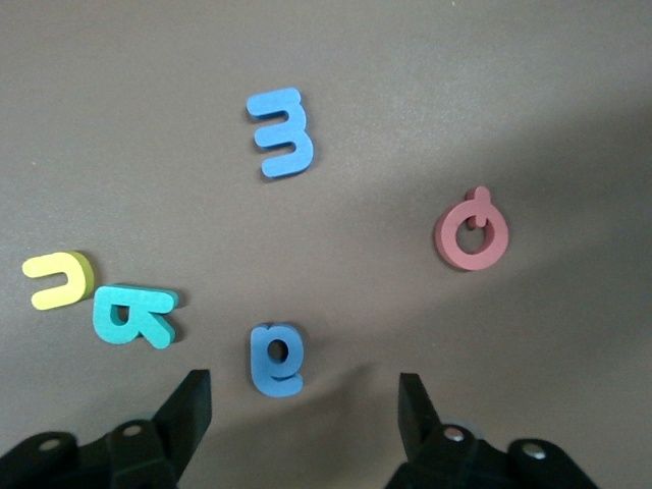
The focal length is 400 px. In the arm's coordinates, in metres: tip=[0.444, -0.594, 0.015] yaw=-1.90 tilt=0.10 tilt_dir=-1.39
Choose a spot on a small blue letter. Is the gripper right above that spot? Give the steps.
Small blue letter: at (277, 379)
Spot straight below the gripper: (303, 383)
Gap right in the picture ≈ -0.012 m
Gap up in the picture ≈ 0.002 m
Picture right, in the arm's axes = (cos(yaw), sin(yaw)) = (cos(-1.90), sin(-1.90)) = (-0.323, -0.946)
Picture up, in the arm's axes = (-sin(yaw), cos(yaw)) = (0.946, -0.323)
Move = gap right × picture right + gap up × picture up = -0.012 × (-0.323, -0.946) + 0.002 × (0.946, -0.323) = (0.006, 0.011) m
Goal = tip + move = (0.444, -0.594) + (0.006, 0.011) = (0.450, -0.583) m
Length of the move = √(0.006² + 0.011²) = 0.013 m
Lined up (within 0.02 m)? 0.013 < 0.02, so yes
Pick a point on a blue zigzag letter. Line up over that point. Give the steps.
Blue zigzag letter: at (272, 104)
Spot straight below the gripper: (303, 383)
Gap right in the picture ≈ -0.010 m
Gap up in the picture ≈ 0.125 m
Picture right, in the arm's axes = (cos(yaw), sin(yaw)) = (cos(-1.90), sin(-1.90)) = (-0.323, -0.946)
Picture up, in the arm's axes = (-sin(yaw), cos(yaw)) = (0.946, -0.323)
Move = gap right × picture right + gap up × picture up = -0.010 × (-0.323, -0.946) + 0.125 × (0.946, -0.323) = (0.121, -0.031) m
Goal = tip + move = (0.444, -0.594) + (0.121, -0.031) = (0.565, -0.625) m
Length of the move = √(0.121² + (-0.031)²) = 0.125 m
Lined up before moving (within 0.02 m)? 0.125 ≥ 0.02, so no
